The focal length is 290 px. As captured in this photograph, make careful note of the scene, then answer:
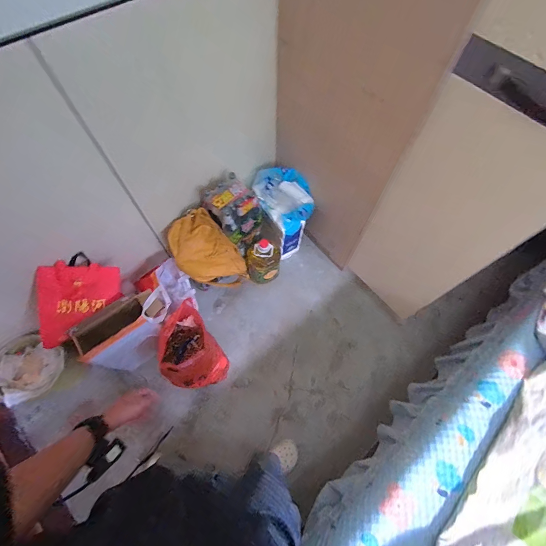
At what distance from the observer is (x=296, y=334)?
1.40 metres

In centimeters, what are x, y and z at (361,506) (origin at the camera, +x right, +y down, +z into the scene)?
(23.9, 63.2, 79.4)

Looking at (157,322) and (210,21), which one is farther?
(157,322)

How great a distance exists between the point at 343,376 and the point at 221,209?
943 mm

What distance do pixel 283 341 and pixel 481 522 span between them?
870 mm

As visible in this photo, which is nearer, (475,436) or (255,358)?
(475,436)

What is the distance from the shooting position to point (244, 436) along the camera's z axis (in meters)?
1.29

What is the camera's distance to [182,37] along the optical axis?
0.82 metres

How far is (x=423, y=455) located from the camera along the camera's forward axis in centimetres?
81.4

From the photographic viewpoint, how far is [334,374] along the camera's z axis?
1.38m

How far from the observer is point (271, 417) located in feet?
4.33

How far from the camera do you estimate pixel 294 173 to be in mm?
1318

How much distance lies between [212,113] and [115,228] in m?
0.56

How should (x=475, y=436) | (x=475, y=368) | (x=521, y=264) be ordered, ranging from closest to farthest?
(x=475, y=436) < (x=475, y=368) < (x=521, y=264)

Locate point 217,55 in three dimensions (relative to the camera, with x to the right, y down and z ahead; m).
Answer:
(-0.175, -0.691, 0.933)

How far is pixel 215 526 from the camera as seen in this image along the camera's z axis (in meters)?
0.45

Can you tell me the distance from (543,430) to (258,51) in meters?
1.44

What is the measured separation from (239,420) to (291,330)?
0.46 meters

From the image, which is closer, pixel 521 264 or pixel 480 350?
pixel 480 350

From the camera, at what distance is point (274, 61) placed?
3.426ft

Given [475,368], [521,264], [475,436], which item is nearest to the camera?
[475,436]

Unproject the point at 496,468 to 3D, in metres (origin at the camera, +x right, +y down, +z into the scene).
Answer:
(0.595, 0.521, 0.782)

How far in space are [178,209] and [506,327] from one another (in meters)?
1.33
